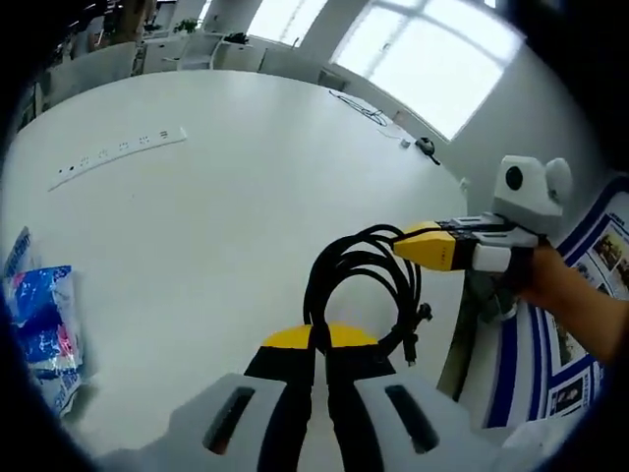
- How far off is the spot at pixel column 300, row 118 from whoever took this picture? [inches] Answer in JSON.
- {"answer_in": 21.3}
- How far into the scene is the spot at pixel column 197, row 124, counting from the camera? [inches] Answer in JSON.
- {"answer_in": 12.6}
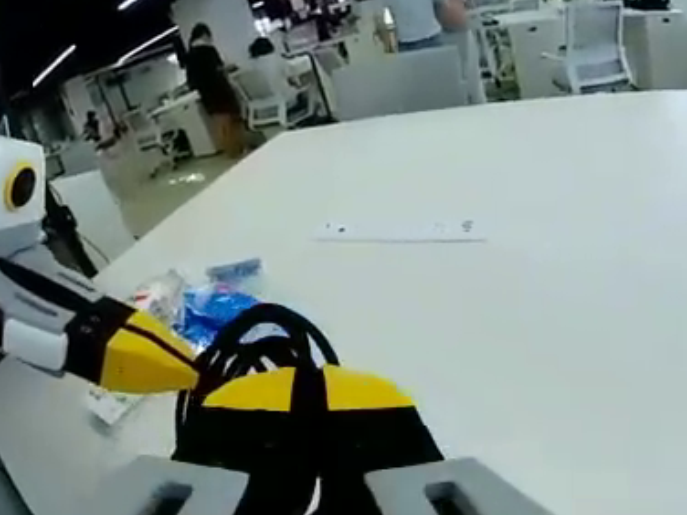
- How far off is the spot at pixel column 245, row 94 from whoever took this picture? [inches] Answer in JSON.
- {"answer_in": 122.4}
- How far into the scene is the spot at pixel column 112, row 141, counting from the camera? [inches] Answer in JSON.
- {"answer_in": 176.0}
